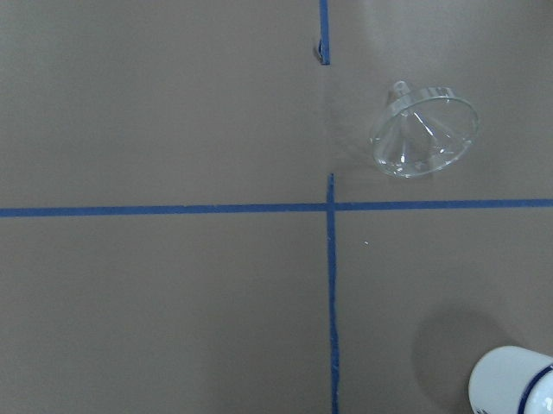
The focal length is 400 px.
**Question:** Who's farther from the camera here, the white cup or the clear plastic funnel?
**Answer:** the clear plastic funnel

